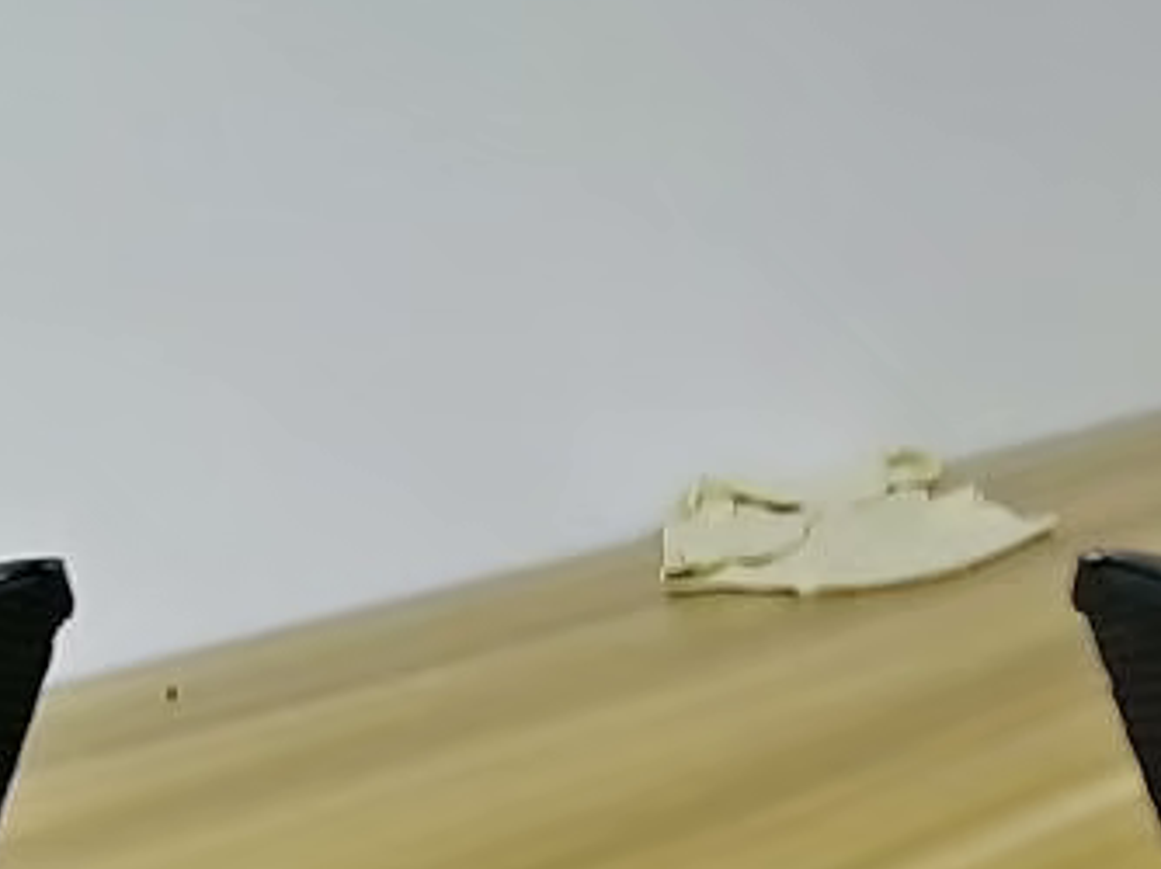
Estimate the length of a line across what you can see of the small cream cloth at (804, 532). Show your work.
Physical size ≈ 21.1 cm
Endpoints: (664, 555), (993, 502)
Size in pixels = √((993 − 664)² + (555 − 502)²) = 333 px
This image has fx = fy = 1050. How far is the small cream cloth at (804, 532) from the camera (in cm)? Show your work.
Depth = focal length × physical size / size in pixels = 1050 × 21.1 / 333 = 66.5 cm
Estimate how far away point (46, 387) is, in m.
0.592
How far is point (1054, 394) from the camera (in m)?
0.832
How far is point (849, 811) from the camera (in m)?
0.336
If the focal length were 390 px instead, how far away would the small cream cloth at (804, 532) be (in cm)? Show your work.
Depth = focal length × physical size / size in pixels = 390 × 21.1 / 333 = 24.7 cm
